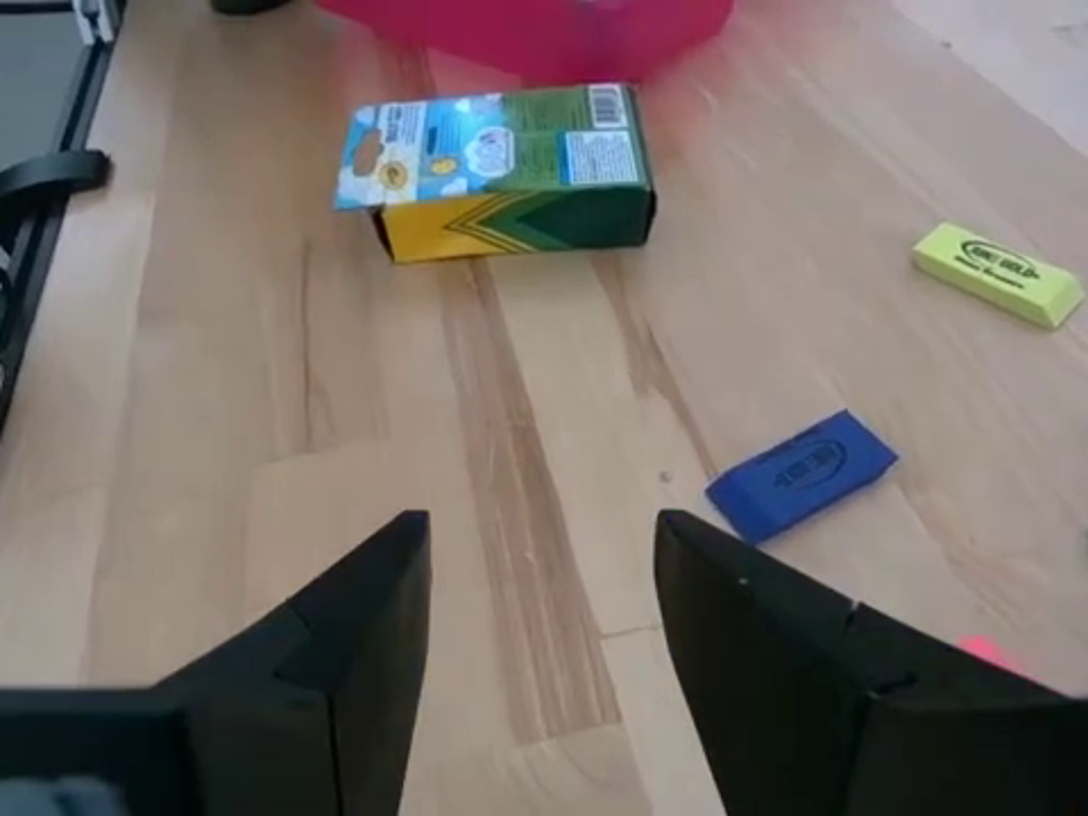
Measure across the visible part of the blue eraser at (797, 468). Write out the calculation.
Actual span ≈ 2.1 cm
Endpoints: (784, 442), (819, 508)
Span in the image = √((819 − 784)² + (508 − 442)²) = 75 px
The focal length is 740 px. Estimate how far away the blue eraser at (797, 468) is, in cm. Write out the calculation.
Distance from the camera = focal length × actual span / span in the image = 740 × 2.1 / 75 = 20.7 cm
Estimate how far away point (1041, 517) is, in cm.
19.4
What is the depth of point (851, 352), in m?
0.235
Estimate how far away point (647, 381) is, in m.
0.238
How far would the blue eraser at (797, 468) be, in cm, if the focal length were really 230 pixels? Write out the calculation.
Distance from the camera = focal length × actual span / span in the image = 230 × 2.1 / 75 = 6.4 cm
